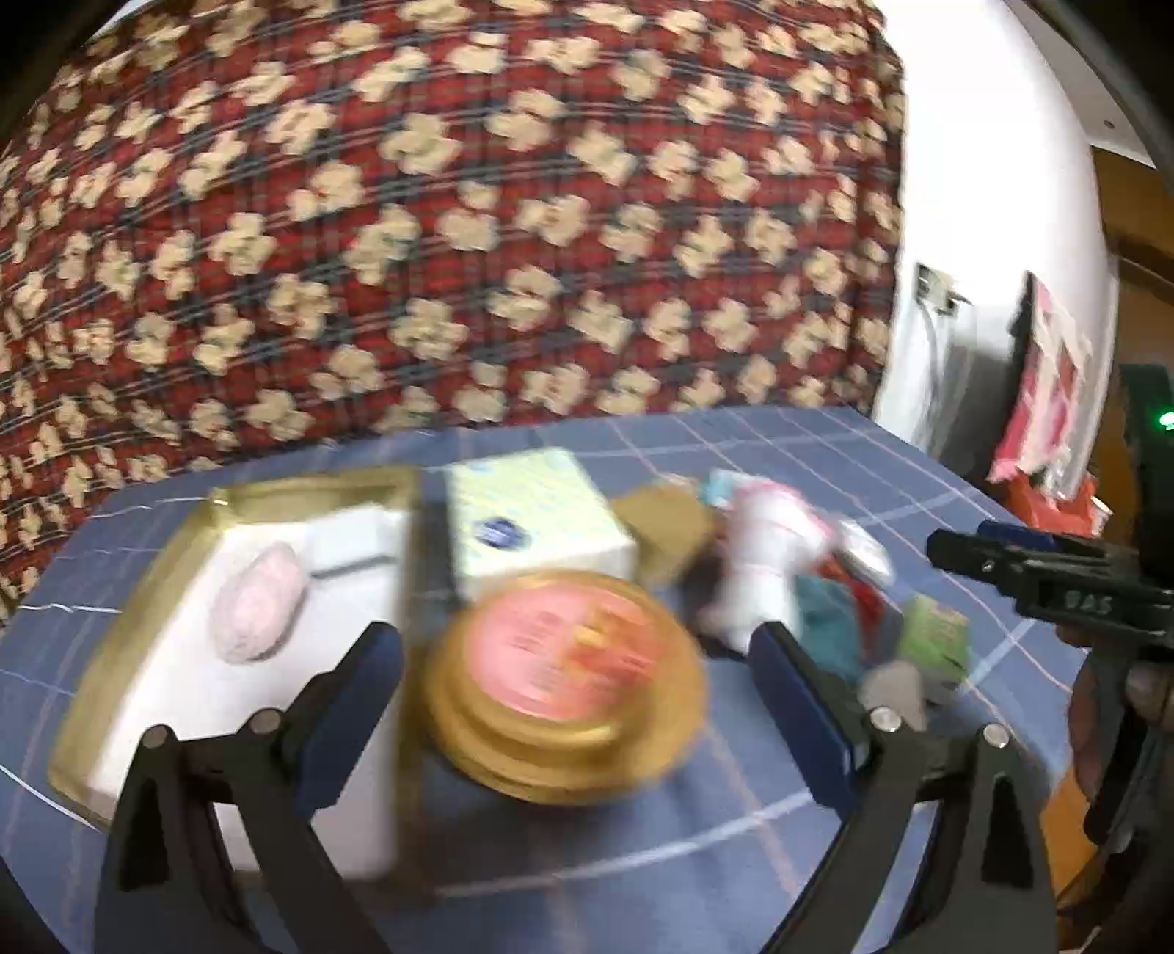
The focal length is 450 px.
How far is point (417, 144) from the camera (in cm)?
31.7
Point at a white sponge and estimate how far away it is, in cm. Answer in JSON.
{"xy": [353, 547], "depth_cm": 26.9}
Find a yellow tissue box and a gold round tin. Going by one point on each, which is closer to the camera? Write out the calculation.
Yellow tissue box: at (536, 522), depth ≈ 24.7 cm
Gold round tin: at (566, 690), depth ≈ 15.2 cm
Compare the depths: 15.2 < 24.7
Closer to the camera: gold round tin
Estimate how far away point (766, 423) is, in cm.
55.9
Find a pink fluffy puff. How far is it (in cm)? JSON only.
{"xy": [257, 613], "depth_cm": 20.2}
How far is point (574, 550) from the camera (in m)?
0.229
